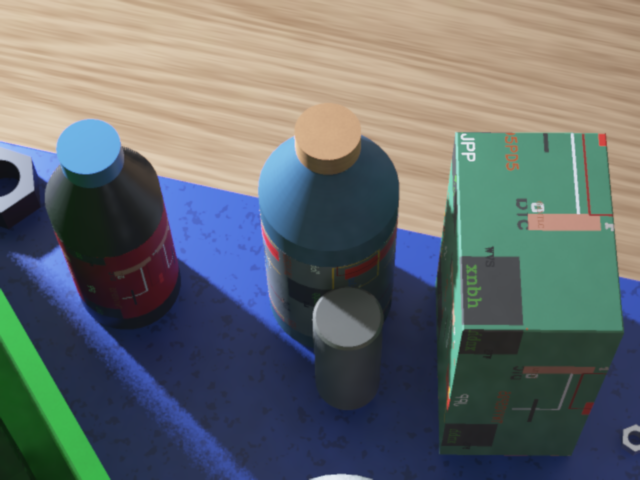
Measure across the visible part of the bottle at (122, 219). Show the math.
Physical size ≈ 5.5 cm
Edge pixels: (58, 241), (164, 206)
Apparent size = √((164 − 58)² + (241 − 206)²) = 112 px
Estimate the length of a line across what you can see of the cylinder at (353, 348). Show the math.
Physical size ≈ 3.3 cm
Edge pixels: (314, 348), (381, 348)
Apparent size = 381 − 314 = 67 px
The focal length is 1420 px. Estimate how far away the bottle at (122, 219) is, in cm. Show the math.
Distance = focal length × physical size ÷ apparent size = 1420 × 5.5 ÷ 112 = 69.7 cm
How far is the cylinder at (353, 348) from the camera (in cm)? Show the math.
Distance = focal length × physical size ÷ apparent size = 1420 × 3.3 ÷ 67 = 69.9 cm
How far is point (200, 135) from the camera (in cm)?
156.3
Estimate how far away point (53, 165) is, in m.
0.825
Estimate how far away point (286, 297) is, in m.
0.728
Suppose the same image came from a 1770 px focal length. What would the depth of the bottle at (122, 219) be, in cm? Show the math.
Distance = focal length × physical size ÷ apparent size = 1770 × 5.5 ÷ 112 = 86.9 cm
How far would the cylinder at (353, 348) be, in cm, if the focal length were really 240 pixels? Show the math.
Distance = focal length × physical size ÷ apparent size = 240 × 3.3 ÷ 67 = 11.8 cm
